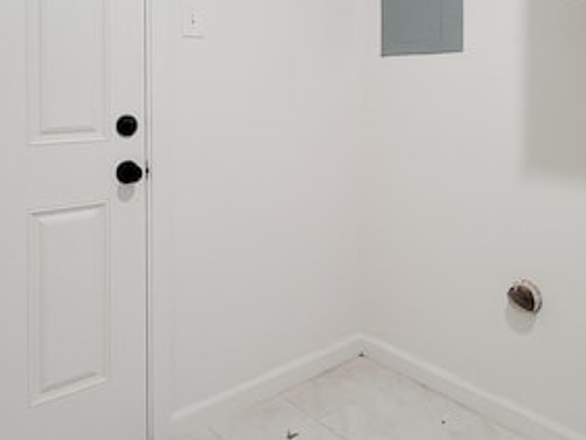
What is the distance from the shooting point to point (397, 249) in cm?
246

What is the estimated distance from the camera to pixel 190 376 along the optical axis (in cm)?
214

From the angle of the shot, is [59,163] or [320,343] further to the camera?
[320,343]

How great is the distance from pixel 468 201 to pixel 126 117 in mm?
1220

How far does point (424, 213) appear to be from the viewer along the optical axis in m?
2.31

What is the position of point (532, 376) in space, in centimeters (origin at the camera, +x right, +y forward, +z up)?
(79, 205, -49)

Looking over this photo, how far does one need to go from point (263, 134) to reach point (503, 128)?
2.79ft

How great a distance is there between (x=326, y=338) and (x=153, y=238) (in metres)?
0.96

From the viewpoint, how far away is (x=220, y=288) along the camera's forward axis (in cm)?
216

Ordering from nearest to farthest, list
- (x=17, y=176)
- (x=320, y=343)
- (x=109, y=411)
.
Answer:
(x=17, y=176) < (x=109, y=411) < (x=320, y=343)

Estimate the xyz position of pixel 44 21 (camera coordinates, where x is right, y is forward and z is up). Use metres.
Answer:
(-0.69, 1.59, 0.56)

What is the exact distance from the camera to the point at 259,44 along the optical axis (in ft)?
6.84

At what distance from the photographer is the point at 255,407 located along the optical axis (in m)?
2.31

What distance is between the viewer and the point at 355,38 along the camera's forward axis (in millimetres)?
2417

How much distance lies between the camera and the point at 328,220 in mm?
2477

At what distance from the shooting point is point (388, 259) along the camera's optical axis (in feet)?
8.22

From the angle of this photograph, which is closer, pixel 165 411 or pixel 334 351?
pixel 165 411

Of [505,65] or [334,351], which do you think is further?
[334,351]

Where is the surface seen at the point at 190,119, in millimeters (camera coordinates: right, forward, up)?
(-341, 1957, 347)

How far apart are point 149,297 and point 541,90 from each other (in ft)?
4.65

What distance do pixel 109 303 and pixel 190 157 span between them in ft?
1.68

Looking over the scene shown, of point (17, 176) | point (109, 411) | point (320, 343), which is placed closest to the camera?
point (17, 176)

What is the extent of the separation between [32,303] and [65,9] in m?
0.83
